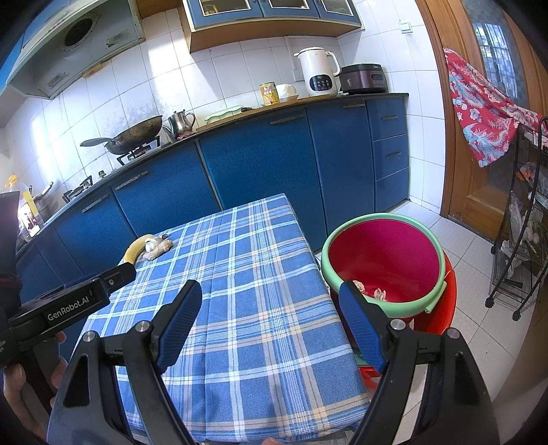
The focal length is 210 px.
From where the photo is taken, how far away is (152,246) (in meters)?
0.506

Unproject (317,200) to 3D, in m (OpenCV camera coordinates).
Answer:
(0.217, -0.126, 1.005)

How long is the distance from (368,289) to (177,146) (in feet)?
2.575

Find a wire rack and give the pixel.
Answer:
[520,246]

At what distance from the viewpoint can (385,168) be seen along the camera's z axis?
1105 mm

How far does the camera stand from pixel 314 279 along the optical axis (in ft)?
1.024

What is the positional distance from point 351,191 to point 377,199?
24.9 centimetres

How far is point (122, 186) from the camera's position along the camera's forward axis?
632 millimetres

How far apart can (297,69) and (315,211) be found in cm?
100.5

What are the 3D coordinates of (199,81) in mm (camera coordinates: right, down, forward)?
(-433, -857, 974)

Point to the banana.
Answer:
(135, 248)

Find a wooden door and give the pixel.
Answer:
[455, 165]

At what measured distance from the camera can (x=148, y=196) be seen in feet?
2.291

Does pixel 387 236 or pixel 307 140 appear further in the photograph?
pixel 307 140

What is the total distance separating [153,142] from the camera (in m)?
0.848

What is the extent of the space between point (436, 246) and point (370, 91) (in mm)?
1151

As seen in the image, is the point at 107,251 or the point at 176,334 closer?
the point at 176,334

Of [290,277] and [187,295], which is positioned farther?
[290,277]

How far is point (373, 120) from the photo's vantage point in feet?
3.065

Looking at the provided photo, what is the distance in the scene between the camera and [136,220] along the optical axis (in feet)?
2.334
